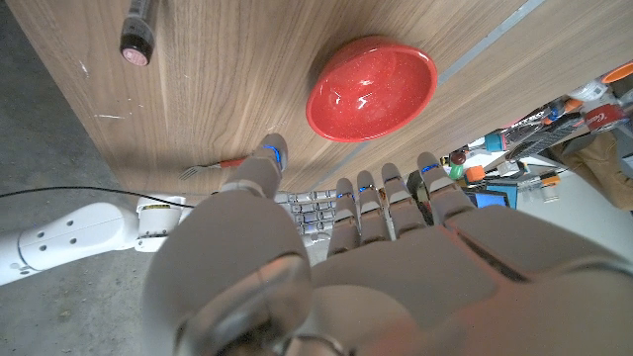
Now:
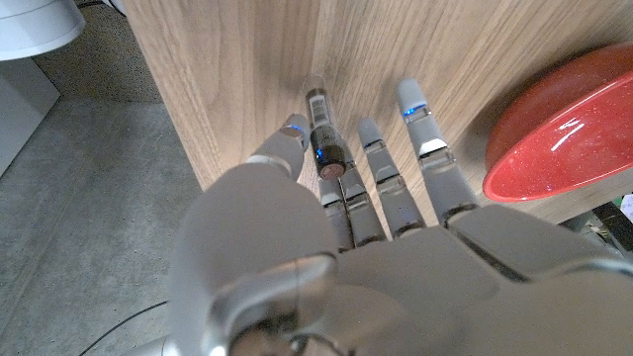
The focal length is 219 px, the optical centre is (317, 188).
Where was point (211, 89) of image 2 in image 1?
out of view
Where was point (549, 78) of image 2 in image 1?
[341, 48]
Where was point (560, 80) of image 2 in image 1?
[342, 50]
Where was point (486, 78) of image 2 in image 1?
[308, 35]
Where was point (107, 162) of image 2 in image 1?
out of view
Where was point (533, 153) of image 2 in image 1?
[354, 109]
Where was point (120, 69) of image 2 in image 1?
out of view
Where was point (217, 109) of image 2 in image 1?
out of view
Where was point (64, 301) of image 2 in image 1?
out of view
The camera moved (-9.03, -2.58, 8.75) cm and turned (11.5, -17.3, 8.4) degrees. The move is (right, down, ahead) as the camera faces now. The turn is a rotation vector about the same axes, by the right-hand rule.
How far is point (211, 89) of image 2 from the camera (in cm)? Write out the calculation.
Same point in image 1: out of view, so can't triangulate
Depth by eye ≈ 16.1 cm
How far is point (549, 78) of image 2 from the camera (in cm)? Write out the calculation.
Same point in image 1: (341, 48)
Lens distortion: small, but non-square pixels can throw off triangulation
Depth by eye ≈ 16.7 cm
